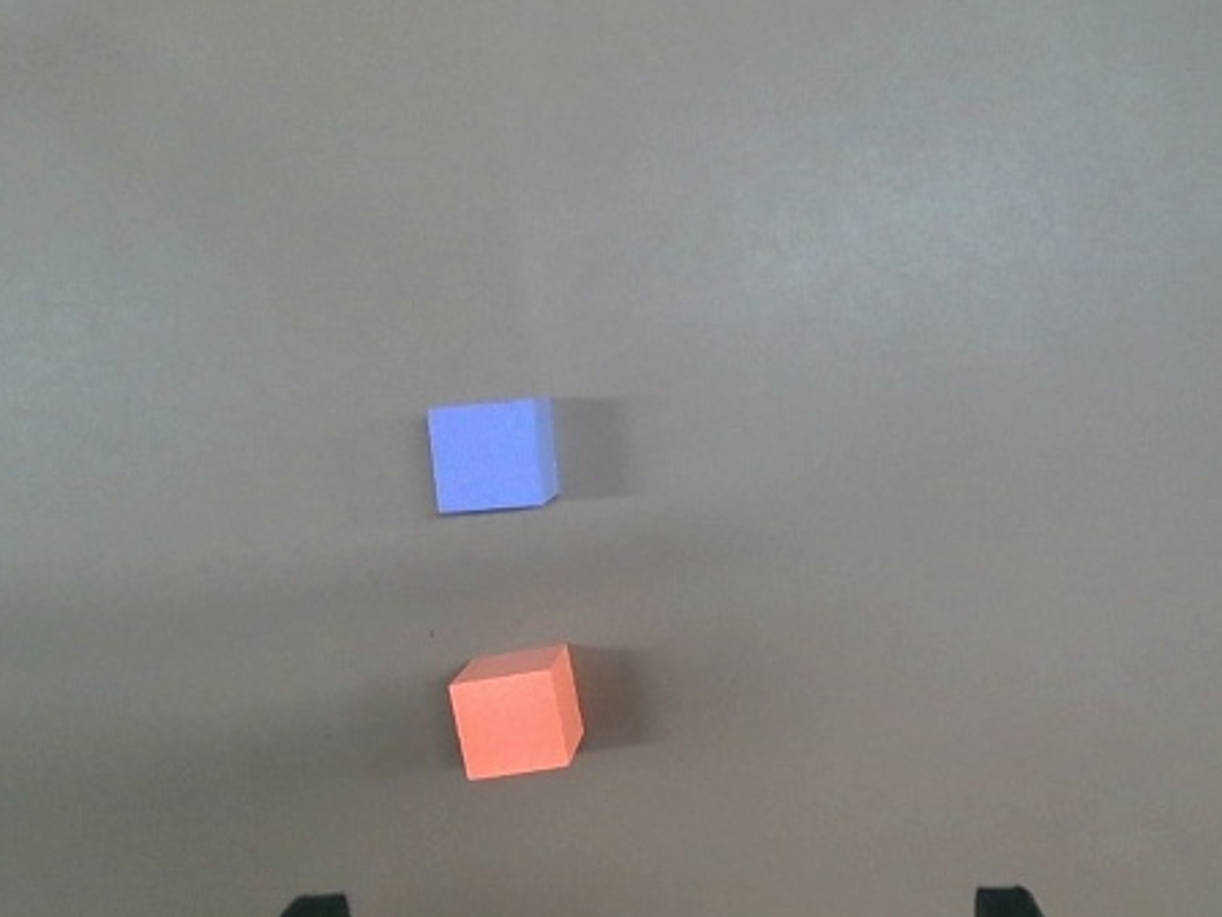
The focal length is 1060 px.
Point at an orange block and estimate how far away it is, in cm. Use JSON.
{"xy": [519, 716], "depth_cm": 62.1}
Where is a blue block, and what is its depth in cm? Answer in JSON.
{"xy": [495, 462], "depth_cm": 59.8}
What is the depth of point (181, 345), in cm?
65.3
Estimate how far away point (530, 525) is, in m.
0.668
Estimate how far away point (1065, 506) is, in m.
0.661
